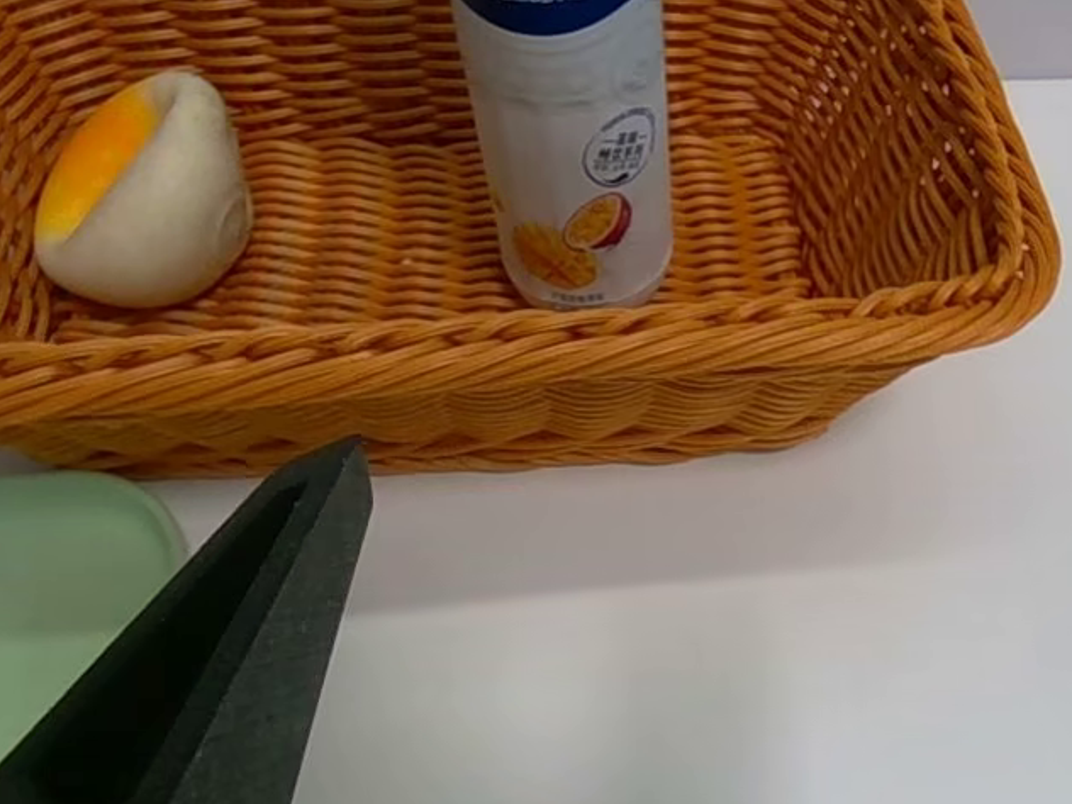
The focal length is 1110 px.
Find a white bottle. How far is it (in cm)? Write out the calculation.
Location: (560, 90)
Edges: (473, 109), (667, 92)
Size in the image = √((667 − 473)² + (109 − 92)²) = 195 px
Actual size ≈ 4.8 cm
Distance from the camera = focal length × actual size ÷ size in the image = 1110 × 4.8 ÷ 195 = 27.3 cm
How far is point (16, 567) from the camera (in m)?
0.293
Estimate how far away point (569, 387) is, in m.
0.265
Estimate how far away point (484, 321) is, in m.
0.236
